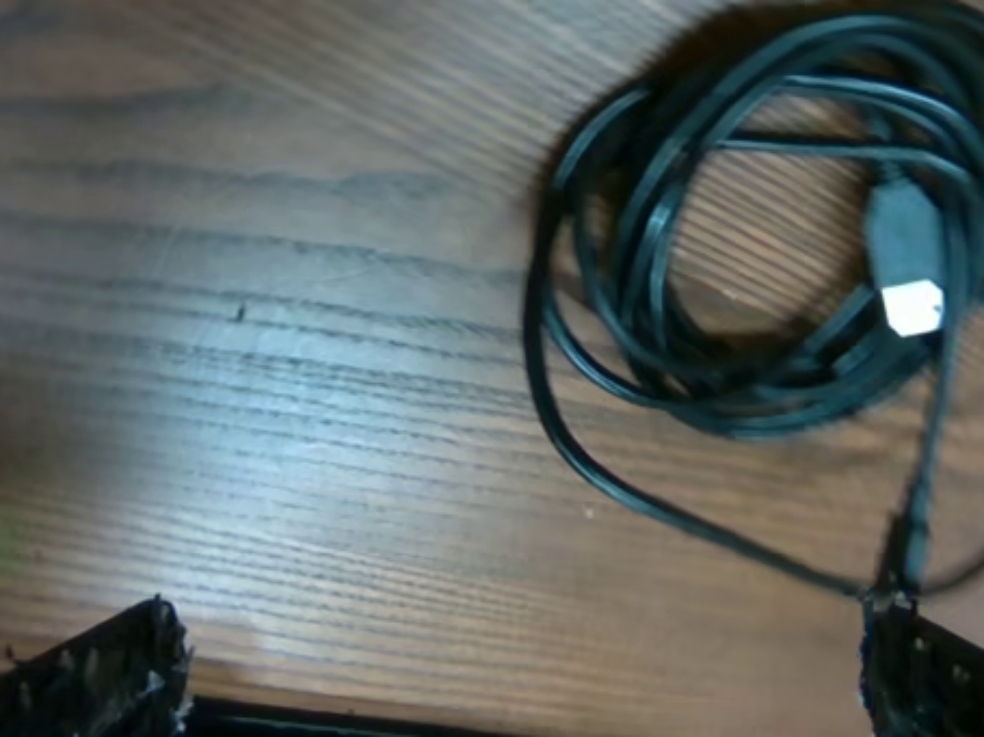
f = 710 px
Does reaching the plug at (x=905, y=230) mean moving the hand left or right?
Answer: right
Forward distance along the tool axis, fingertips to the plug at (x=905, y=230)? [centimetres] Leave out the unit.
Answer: 9.7
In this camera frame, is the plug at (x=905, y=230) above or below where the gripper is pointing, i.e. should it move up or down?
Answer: up
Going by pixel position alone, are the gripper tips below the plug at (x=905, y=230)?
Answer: yes
